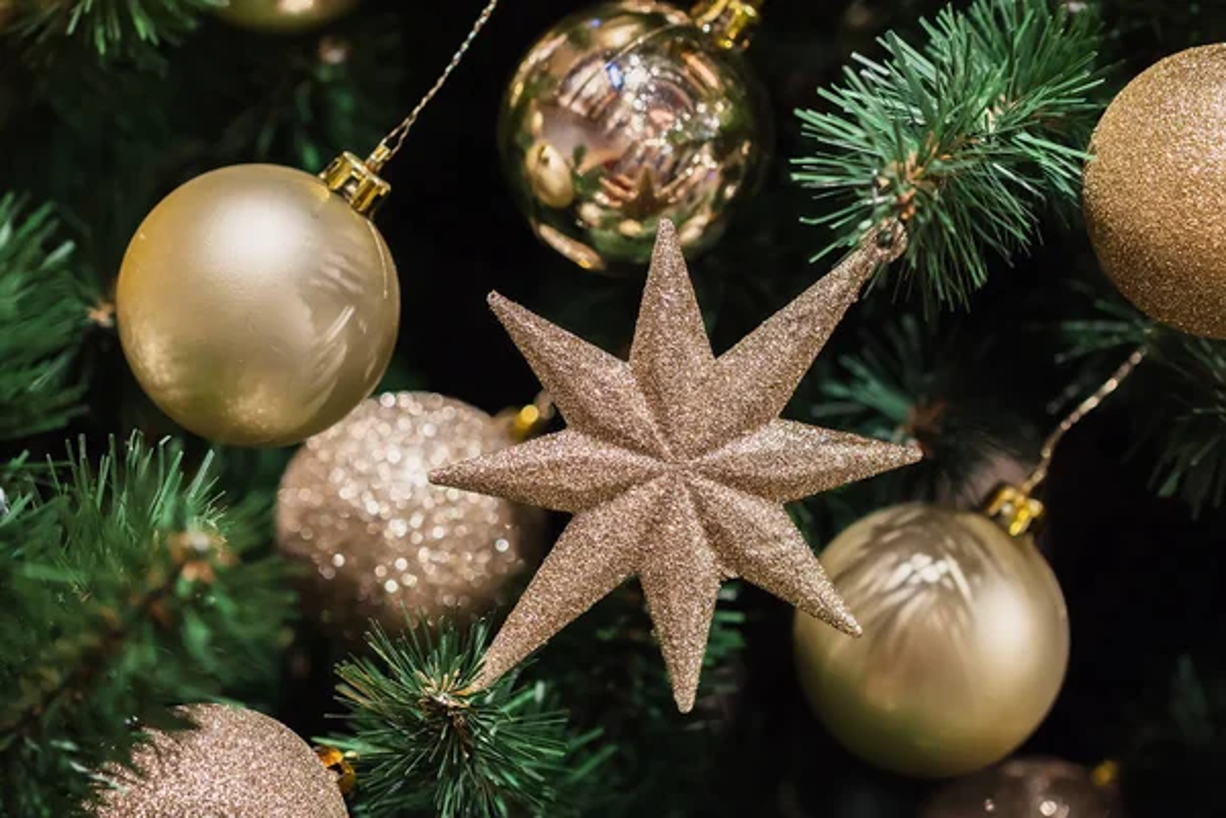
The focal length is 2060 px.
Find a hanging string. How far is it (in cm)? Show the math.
Location: (1077, 418)
Endpoints: (1020, 489), (1143, 346)
Span in the image = sqrt((1143 - 1020)**2 + (489 - 346)**2) = 189 px
True span ~ 4.5 cm
Distance from the camera = focal length * true span / span in the image = 2060 * 4.5 / 189 = 49.0 cm
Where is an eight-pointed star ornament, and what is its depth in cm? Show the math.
Location: (677, 465)
Endpoints: (481, 686), (873, 240)
Span in the image = sqrt((873 - 481)**2 + (686 - 240)**2) = 594 px
True span ~ 12.2 cm
Distance from the camera = focal length * true span / span in the image = 2060 * 12.2 / 594 = 42.3 cm
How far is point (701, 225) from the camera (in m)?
0.465
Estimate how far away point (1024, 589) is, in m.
0.475
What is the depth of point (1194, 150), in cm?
42.0
